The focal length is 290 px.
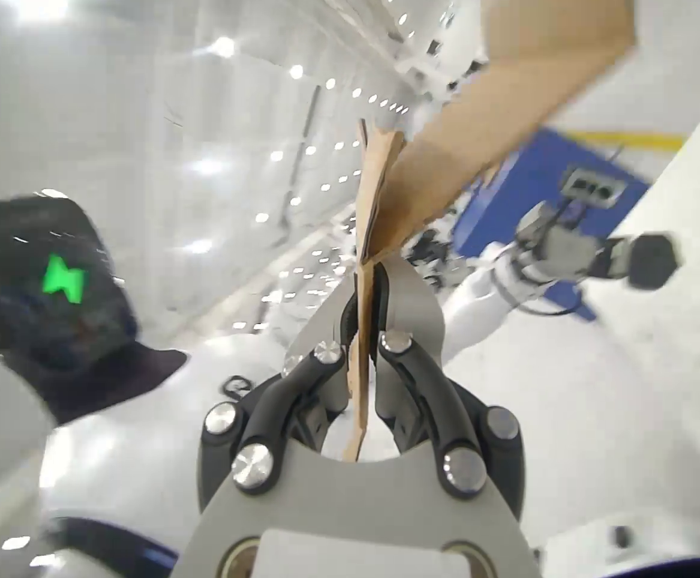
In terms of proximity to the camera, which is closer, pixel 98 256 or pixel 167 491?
pixel 167 491

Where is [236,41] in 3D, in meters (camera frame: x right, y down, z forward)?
(-1.489, -3.281, 3.520)

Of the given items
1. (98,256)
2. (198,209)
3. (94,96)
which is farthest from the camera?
(198,209)

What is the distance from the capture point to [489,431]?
68mm

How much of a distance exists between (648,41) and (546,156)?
2.622m

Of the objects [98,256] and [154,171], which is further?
[154,171]

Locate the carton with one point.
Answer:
(449, 143)

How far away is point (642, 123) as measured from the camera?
1.878m

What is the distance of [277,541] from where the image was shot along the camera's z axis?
0.048 metres

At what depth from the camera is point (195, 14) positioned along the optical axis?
2958 mm

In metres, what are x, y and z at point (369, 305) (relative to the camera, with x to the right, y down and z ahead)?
(0.009, 0.006, 0.110)

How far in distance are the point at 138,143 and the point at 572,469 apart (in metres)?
4.410

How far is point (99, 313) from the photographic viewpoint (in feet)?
1.087

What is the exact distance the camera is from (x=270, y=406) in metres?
0.074

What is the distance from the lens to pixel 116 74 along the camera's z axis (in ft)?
8.771

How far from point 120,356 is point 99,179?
3.902 meters

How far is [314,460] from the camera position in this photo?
0.205ft

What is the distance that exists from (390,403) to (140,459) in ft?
0.964
